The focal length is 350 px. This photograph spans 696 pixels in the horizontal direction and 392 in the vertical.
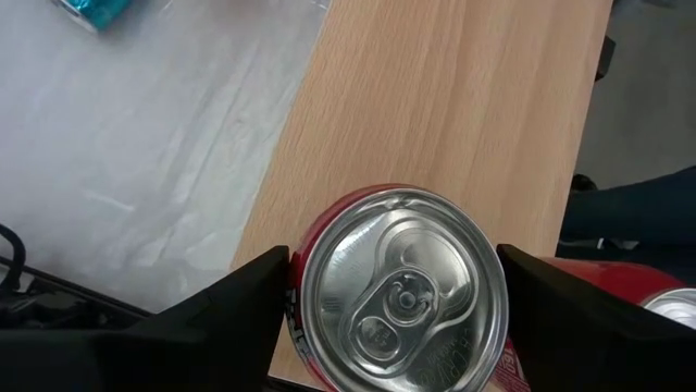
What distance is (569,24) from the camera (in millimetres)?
242

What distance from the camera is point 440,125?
0.222 meters

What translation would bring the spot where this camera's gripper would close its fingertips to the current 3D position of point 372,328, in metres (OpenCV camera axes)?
(-0.005, 0.012, -0.024)

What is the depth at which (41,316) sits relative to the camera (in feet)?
0.784

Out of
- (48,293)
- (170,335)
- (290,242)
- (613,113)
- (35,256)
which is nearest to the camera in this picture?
(170,335)

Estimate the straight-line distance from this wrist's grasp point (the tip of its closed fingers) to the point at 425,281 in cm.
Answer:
2.3

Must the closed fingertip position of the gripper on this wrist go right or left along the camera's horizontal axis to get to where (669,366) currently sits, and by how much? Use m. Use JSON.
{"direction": "right", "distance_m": 0.033}

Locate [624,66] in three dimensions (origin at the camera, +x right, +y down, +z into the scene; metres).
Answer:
(1.109, -0.537, 1.411)

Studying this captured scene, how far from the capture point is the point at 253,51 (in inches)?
14.10

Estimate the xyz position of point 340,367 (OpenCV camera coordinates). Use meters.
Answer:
(-0.002, 0.039, 0.082)

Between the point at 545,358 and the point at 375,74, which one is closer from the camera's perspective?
the point at 545,358

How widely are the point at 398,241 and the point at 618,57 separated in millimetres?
1794

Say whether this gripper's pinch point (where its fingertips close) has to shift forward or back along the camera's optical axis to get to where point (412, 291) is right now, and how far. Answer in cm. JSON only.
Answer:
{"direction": "back", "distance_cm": 2.2}

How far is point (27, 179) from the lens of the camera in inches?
12.36

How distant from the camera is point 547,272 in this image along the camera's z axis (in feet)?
0.273

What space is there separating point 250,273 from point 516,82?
221 mm

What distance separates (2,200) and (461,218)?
0.402 metres

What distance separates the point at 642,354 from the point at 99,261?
1.256 ft

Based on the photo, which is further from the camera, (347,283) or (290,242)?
(290,242)

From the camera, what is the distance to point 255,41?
359 millimetres

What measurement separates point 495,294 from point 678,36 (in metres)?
2.050

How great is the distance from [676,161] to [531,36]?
1.693 m

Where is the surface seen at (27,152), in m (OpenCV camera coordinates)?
(-0.294, -0.042, 0.316)

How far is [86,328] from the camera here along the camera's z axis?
0.942 ft

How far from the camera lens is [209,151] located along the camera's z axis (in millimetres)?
343

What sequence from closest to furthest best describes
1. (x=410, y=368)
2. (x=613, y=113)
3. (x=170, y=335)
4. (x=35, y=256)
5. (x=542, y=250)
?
1. (x=170, y=335)
2. (x=410, y=368)
3. (x=542, y=250)
4. (x=35, y=256)
5. (x=613, y=113)

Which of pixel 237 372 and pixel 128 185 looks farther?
pixel 128 185
